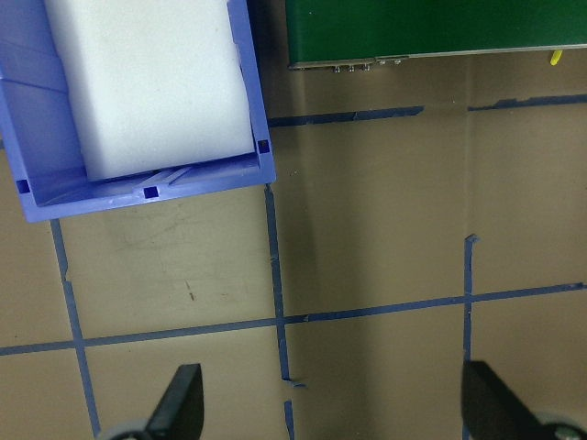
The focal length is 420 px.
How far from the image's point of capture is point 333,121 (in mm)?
478

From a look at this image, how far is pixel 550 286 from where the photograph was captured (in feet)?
1.789

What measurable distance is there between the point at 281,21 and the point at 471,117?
240 millimetres

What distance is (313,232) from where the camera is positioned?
50.5 cm

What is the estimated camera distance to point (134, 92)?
0.421 m

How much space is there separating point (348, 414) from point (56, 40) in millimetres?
547

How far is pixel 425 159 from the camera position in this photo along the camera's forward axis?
49.6cm

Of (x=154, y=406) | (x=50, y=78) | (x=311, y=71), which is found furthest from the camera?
(x=154, y=406)

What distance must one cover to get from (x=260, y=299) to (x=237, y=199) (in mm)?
126

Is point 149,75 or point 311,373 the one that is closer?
point 149,75

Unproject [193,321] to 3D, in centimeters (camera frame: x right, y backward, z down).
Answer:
(-12.6, -51.8, 12.3)

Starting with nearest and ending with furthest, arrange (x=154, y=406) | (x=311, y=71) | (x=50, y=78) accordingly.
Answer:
(x=50, y=78) → (x=311, y=71) → (x=154, y=406)

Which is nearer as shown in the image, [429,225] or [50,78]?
[50,78]

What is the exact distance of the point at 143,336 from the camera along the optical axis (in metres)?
0.518

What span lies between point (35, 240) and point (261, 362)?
0.303 meters

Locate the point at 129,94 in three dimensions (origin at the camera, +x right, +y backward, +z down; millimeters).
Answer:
(-166, -421, -125)

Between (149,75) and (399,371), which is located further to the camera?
(399,371)

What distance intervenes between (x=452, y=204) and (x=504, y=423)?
428mm

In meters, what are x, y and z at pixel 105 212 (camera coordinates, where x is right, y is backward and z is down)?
(-0.218, -0.481, -0.009)

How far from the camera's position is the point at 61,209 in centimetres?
33.3

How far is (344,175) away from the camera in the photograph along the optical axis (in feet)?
1.617

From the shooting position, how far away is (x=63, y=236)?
483 mm

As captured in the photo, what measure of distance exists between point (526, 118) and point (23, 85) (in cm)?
51.3
